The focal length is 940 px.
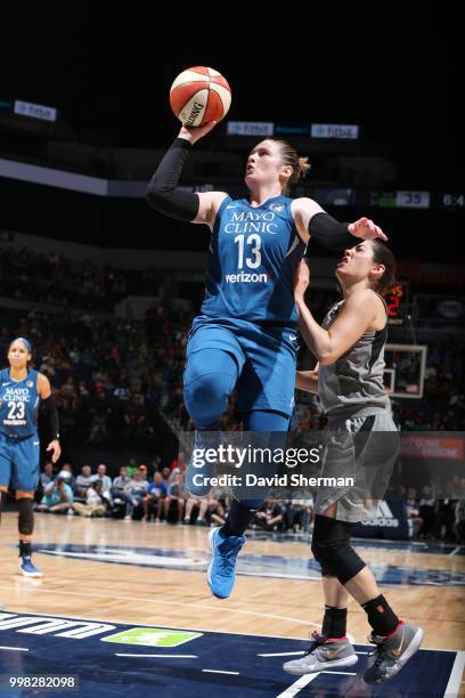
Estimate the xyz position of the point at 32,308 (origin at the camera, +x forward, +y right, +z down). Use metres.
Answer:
(31.02, -6.63, -1.34)

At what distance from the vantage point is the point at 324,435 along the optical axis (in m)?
5.17

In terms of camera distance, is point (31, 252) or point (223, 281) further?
point (31, 252)

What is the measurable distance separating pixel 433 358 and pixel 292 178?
2519 centimetres

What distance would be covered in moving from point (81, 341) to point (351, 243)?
25.6 m

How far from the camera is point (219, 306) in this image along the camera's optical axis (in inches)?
189

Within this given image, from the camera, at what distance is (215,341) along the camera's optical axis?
181 inches

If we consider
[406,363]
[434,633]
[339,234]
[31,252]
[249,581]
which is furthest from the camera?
[31,252]

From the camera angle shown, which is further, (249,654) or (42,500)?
(42,500)

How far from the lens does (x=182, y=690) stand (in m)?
4.75

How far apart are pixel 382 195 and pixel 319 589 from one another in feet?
83.2

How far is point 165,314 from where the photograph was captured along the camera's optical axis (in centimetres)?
3212

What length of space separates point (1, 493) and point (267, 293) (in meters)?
5.10

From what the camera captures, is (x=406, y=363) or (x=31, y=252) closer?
(x=406, y=363)

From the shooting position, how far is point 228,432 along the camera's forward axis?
4.74 meters

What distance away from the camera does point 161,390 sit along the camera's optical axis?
25453 mm

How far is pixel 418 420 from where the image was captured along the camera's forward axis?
2558 cm

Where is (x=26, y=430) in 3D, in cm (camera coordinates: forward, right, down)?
(901, -198, 78)

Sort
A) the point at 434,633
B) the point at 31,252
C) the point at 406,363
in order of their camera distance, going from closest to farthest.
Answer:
the point at 434,633 < the point at 406,363 < the point at 31,252

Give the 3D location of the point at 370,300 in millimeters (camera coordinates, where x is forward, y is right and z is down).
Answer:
(4922, 729, -255)

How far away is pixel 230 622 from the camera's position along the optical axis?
708 cm

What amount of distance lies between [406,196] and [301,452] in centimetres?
2939

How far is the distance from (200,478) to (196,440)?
19 cm
